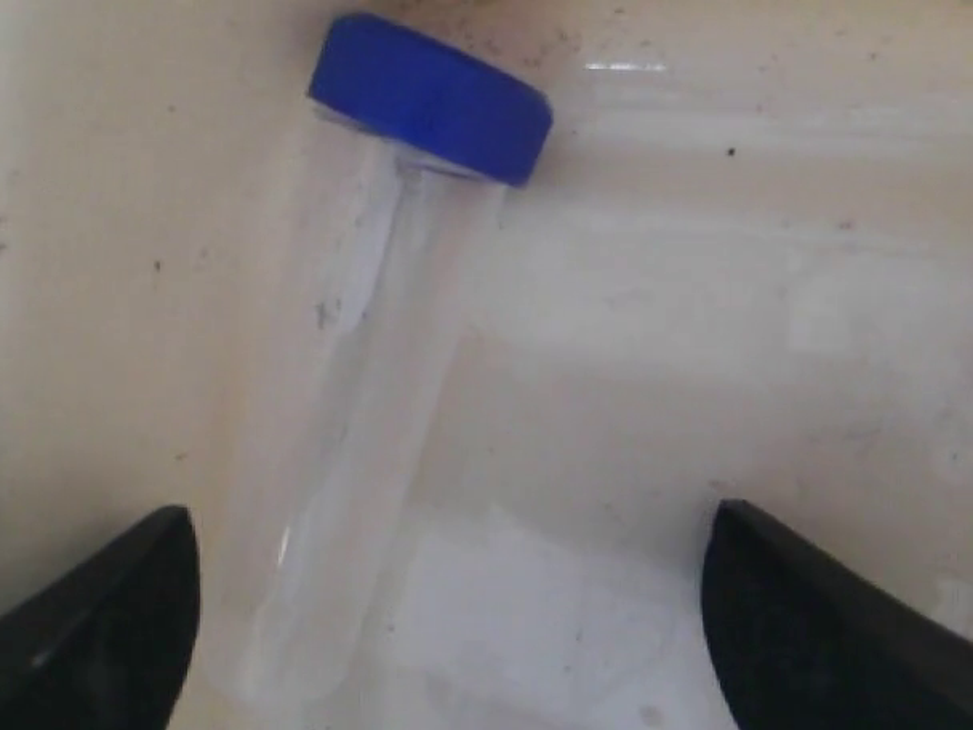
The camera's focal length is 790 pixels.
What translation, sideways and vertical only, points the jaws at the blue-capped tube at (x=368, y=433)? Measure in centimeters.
Left by 1.5 cm, up by 0.9 cm.
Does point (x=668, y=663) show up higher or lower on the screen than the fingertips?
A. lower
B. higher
A
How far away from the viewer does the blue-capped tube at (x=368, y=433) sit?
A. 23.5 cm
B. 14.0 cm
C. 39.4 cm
B
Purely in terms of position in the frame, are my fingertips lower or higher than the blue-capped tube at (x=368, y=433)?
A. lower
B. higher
A
